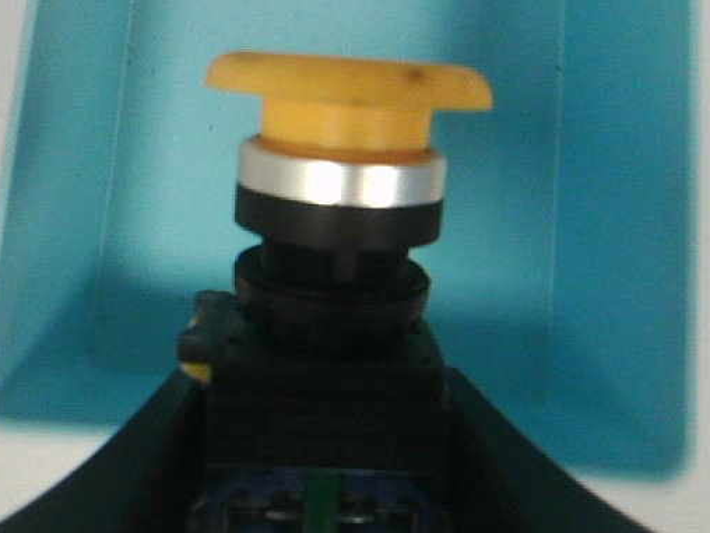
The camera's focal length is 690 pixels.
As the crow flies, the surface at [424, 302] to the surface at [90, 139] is 9 in.
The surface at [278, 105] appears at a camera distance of 4 in.
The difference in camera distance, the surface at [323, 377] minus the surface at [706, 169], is -11 in.
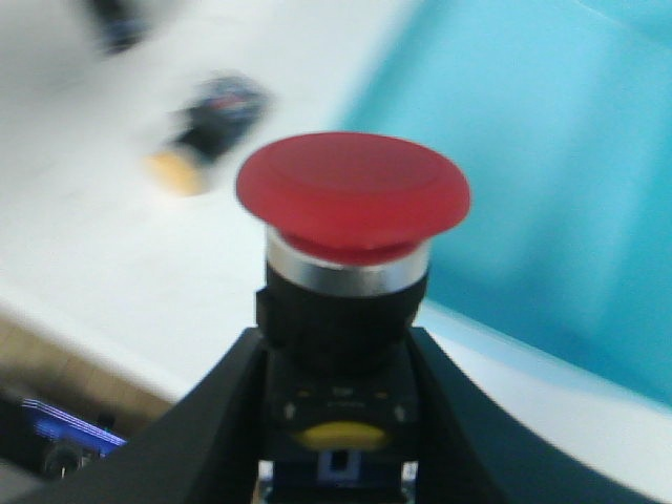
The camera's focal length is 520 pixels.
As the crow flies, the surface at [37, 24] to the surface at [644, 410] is 20 in.
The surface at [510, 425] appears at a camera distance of 3 in.
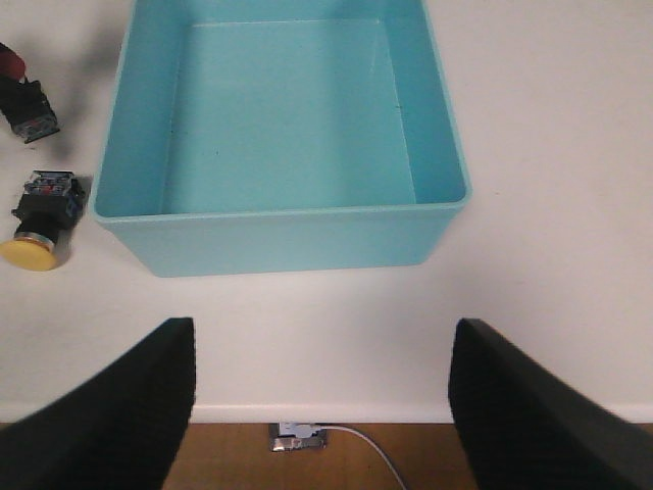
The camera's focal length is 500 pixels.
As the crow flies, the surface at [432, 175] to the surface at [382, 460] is 41 in.
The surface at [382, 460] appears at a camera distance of 48 in.
